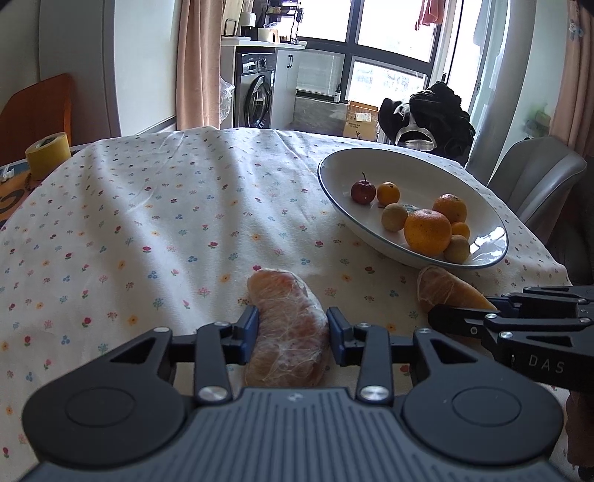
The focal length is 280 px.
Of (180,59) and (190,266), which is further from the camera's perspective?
(180,59)

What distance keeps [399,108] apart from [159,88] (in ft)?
3.301

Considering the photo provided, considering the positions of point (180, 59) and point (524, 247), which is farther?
point (180, 59)

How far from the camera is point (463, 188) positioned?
0.955 ft

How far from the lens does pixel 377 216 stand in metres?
0.266

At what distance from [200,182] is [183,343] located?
0.235m

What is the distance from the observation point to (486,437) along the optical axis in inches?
1.44

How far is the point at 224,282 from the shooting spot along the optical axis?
19.0cm

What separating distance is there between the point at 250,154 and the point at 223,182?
92 millimetres

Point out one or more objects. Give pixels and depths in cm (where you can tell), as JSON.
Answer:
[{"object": "yellow tape roll", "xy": [47, 152]}, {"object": "floral tablecloth", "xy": [148, 223], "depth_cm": 22.2}]

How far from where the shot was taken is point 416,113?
101.3cm

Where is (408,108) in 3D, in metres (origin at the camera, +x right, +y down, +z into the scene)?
(0.505, -0.614, 1.032)

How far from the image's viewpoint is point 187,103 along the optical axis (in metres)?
0.996

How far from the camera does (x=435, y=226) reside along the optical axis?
0.209 meters

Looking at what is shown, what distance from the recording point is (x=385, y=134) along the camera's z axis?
1.108 m

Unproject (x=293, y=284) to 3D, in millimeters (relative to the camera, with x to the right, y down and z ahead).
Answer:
(0, 21, 154)

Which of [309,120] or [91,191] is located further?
[309,120]

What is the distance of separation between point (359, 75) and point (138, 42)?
90.79 inches
